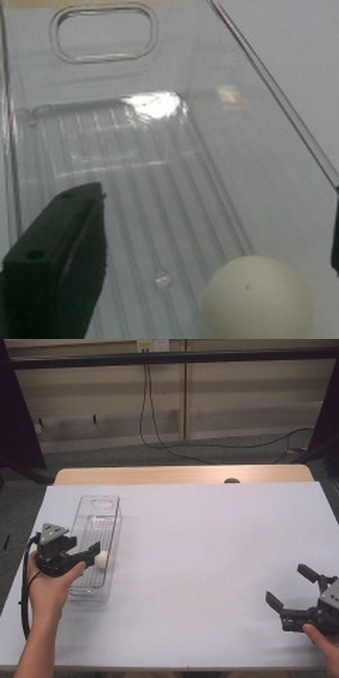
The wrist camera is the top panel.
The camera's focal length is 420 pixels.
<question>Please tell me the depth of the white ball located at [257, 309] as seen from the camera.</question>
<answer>0.142 m.</answer>
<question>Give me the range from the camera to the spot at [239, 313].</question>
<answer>0.143 m.</answer>
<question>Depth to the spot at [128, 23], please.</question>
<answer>0.229 m.</answer>
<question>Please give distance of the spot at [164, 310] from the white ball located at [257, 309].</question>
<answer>0.049 m.</answer>
